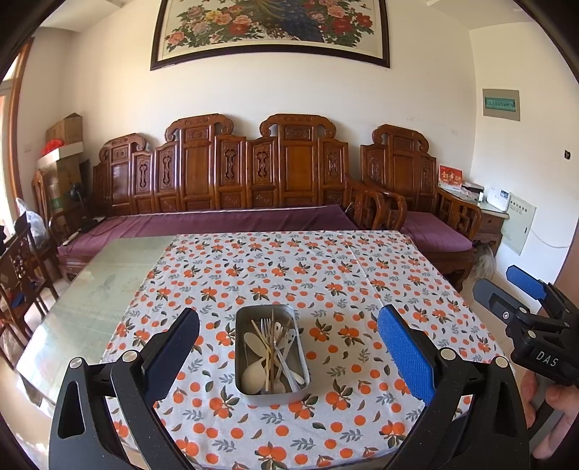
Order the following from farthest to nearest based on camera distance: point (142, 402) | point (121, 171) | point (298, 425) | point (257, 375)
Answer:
point (121, 171) → point (257, 375) → point (298, 425) → point (142, 402)

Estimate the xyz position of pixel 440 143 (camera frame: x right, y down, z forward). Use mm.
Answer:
(1307, -891, 1449)

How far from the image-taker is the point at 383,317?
0.358ft

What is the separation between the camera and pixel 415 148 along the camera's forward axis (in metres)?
1.432

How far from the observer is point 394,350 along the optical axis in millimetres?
91

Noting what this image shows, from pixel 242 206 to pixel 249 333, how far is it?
46.34 inches

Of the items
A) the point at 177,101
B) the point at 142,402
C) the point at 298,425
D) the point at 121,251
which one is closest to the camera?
the point at 142,402

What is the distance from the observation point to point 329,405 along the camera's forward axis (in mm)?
314

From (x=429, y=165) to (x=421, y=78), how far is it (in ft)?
2.546

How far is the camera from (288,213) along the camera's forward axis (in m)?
1.389

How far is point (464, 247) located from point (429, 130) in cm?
104.1

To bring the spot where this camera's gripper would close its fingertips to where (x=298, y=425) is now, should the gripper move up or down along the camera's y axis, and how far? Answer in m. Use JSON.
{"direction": "down", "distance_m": 0.264}

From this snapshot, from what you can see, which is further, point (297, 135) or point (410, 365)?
point (297, 135)

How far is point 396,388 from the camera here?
1.077ft

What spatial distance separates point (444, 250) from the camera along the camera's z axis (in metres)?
1.055

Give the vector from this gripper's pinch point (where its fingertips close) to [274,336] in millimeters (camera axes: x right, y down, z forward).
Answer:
(-30, 153, 307)

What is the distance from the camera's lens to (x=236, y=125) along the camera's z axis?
1.364m

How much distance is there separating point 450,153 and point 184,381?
2293 mm

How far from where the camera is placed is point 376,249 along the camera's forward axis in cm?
80.3

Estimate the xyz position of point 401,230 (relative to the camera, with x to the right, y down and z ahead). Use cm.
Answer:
(64.1, -8.9, 115.3)

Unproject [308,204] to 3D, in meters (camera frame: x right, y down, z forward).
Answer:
(0.133, -0.286, 1.519)

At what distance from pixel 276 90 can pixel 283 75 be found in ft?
0.434

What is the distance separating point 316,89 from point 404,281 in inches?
54.77

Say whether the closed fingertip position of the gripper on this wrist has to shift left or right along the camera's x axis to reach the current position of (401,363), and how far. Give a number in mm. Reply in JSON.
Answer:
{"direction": "right", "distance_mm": 51}

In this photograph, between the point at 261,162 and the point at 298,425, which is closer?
the point at 298,425

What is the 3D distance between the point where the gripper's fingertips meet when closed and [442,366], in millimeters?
92

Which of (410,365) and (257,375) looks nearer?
(410,365)
